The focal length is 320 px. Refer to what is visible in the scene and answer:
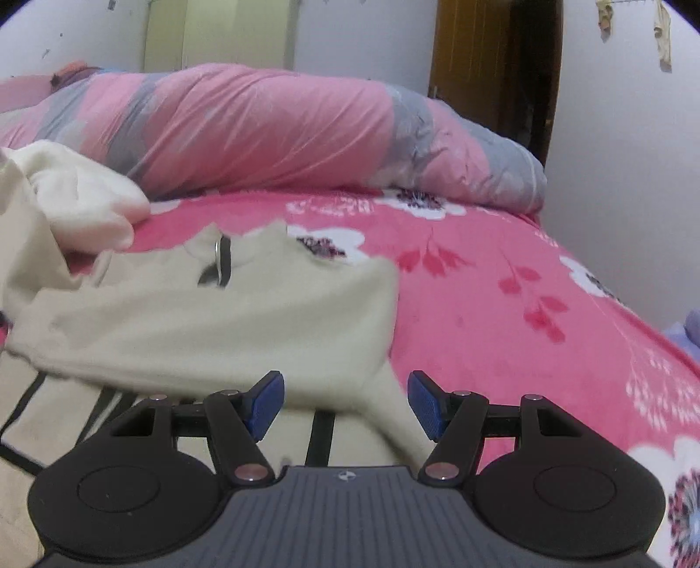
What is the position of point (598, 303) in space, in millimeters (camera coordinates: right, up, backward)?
(416, -7, -428)

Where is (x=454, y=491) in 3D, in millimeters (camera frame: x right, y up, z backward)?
(20, -37, -52)

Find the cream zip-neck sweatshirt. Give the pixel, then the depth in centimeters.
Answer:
(210,331), 28.0 centimeters

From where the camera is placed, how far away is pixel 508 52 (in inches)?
71.43

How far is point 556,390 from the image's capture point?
0.274m

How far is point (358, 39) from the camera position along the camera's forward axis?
6.194 feet

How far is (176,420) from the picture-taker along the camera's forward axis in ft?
0.243

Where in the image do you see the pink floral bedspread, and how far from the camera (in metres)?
(502, 306), 0.411 metres

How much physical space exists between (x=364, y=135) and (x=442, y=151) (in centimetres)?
22.9

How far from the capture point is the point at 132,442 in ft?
0.191

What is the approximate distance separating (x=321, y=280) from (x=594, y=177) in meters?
1.591

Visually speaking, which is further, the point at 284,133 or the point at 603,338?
the point at 284,133

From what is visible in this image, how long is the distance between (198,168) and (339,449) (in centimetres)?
67.0

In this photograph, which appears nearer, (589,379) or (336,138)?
(589,379)

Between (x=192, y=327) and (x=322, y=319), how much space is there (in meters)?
0.125

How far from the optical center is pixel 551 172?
154.0cm

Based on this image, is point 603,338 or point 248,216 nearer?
point 603,338

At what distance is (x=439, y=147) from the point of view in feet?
2.464

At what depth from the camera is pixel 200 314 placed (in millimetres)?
302
